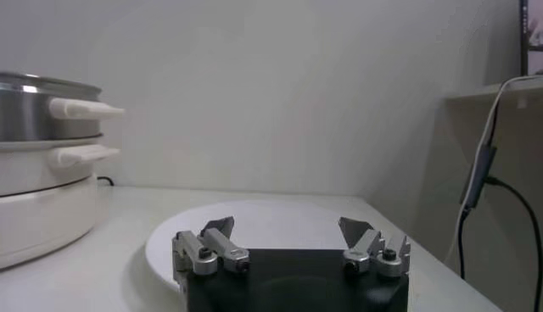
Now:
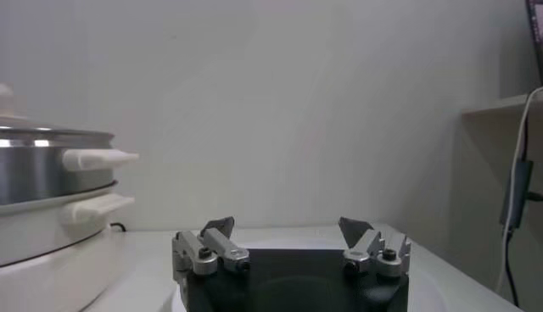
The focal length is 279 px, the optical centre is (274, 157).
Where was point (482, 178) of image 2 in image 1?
[454, 162]
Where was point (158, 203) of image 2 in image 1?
[145, 161]
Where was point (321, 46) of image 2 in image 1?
[313, 19]
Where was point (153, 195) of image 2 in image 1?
[140, 153]
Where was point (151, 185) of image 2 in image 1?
[139, 143]
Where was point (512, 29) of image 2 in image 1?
[504, 18]
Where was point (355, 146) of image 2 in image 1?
[338, 121]
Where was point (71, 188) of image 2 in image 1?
[58, 134]
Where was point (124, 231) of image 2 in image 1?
[112, 185]
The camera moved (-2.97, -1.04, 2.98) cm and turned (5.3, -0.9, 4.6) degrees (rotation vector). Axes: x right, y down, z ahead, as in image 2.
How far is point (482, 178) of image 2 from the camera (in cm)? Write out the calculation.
Same point in image 1: (454, 162)
Lens distortion: small
Without the rotation = (454, 162) rotated by (-5.3, 0.9, -4.6) degrees = (462, 173)
Shift in x = 462 - 482 = -20 px
Pixels from centre = 462 - 274 = 188 px
Depth = (focal length * move right - pixels from centre * move ahead) / shift = (279 * (-2.97) - 188 * 2.98) / (-20) = (-828.63 - 560.24) / (-20) = -1388.87 / (-20) = 69.4 cm
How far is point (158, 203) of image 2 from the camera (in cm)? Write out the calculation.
Same point in image 1: (145, 161)
Lens distortion: small
Without the rotation = (145, 161) rotated by (-5.3, 0.9, -4.6) degrees = (151, 197)
Shift in x = 151 - 158 = -7 px, too small to triangulate
Depth ~ 66.7 cm
